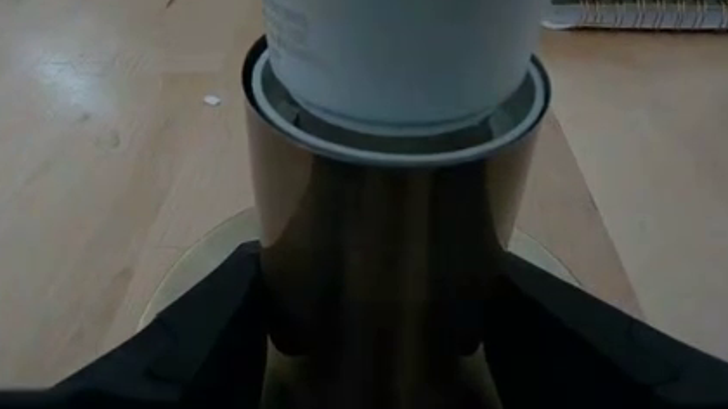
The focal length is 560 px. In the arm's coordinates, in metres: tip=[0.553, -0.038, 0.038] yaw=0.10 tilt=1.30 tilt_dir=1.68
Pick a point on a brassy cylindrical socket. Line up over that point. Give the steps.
Brassy cylindrical socket: at (389, 231)
Where the gripper would land: (369, 368)
Gap right in the image ≈ -0.001 m
Gap up in the image ≈ -0.026 m (measured in the arm's xy plane; from this camera angle, the point appears above the landing spot)
Image right, in the arm's axes = (cos(yaw), sin(yaw)) = (cos(0.10), sin(0.10)) = (0.995, 0.100)
Image up, in the arm's axes = (-sin(yaw), cos(yaw)) = (-0.100, 0.995)
Move = gap right · image right + gap up · image up = -0.001 · (0.995, 0.100) + (-0.026) · (-0.100, 0.995) = (0.002, -0.026) m
New position = tip + move = (0.553, -0.038) + (0.002, -0.026) = (0.555, -0.064) m
Length of the move = √(0.002² + (-0.026)²) = 0.026 m
Lined up before the move (within 0.02 m)? 0.026 ≥ 0.02, so no
